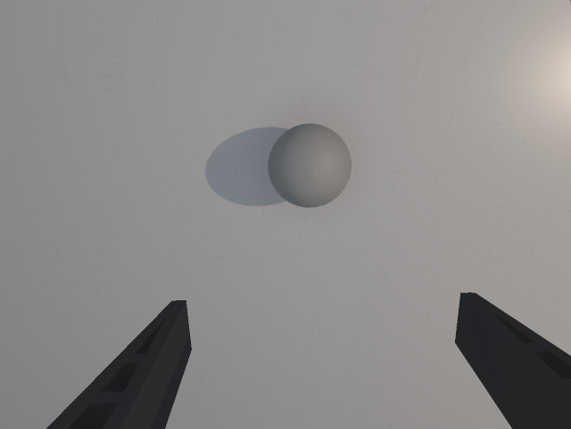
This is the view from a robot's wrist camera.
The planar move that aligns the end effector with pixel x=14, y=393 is 293 mm to the left and 236 mm down.
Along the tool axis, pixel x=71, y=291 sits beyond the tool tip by 241 mm.
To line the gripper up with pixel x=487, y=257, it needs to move 179 mm to the right.
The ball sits 175 mm from the gripper's fingertips.
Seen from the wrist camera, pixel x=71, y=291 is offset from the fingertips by 215 mm to the left.
